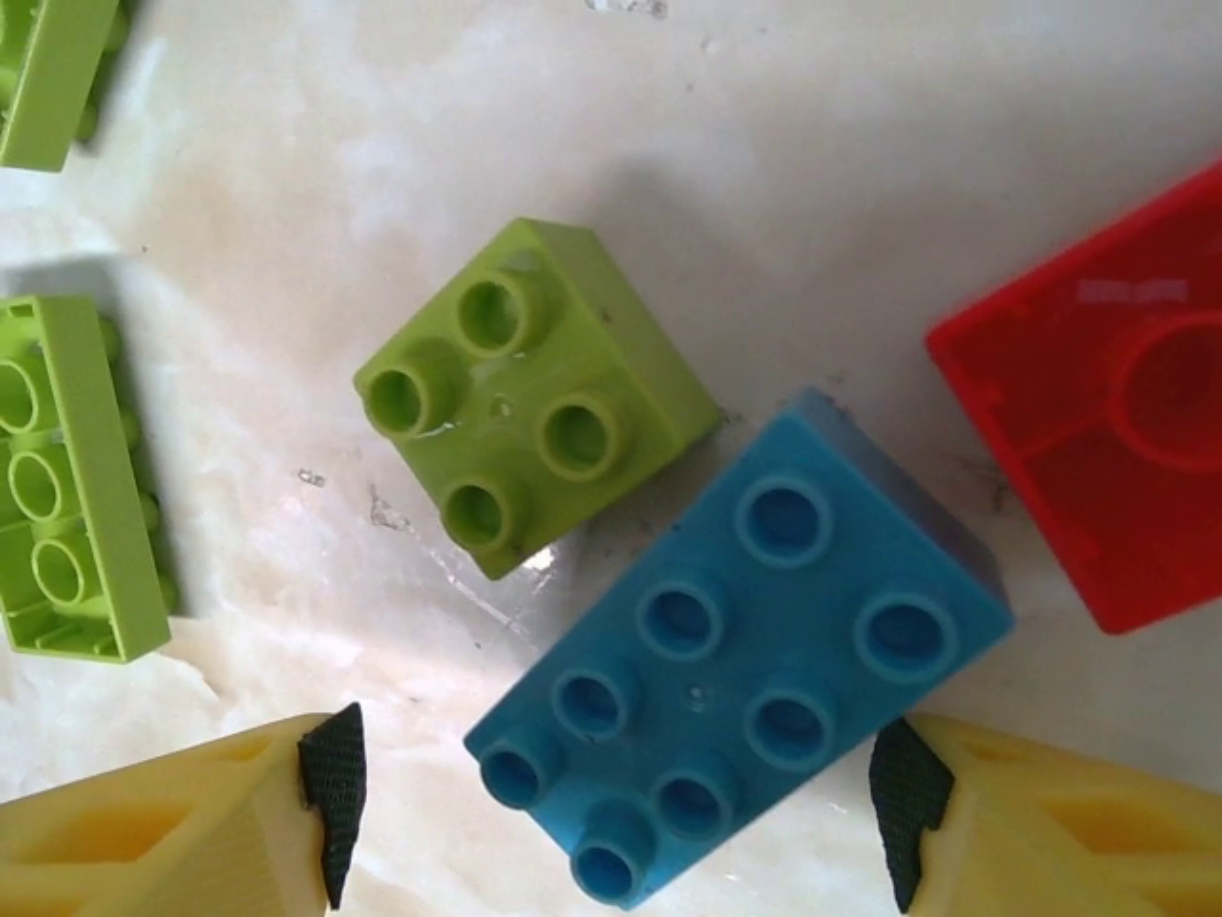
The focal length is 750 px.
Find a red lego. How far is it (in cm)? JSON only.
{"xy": [1083, 371], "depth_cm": 6.3}
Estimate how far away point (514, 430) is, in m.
0.086
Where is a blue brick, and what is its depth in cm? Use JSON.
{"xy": [816, 593], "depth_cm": 7.7}
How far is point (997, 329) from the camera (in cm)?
6.4
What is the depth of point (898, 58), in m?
0.082
